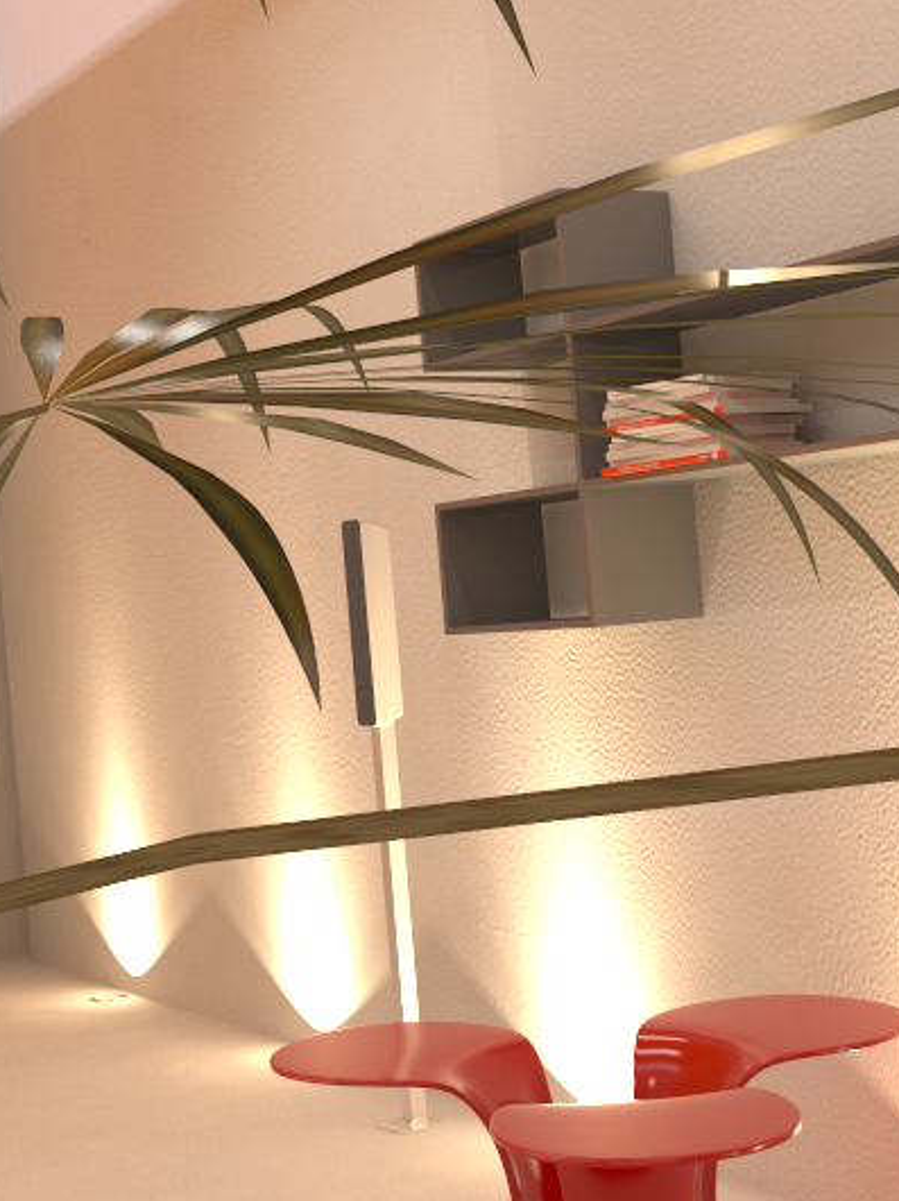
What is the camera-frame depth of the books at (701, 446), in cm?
344.7
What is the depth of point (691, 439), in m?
3.432
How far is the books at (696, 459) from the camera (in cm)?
343.6
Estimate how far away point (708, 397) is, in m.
3.432
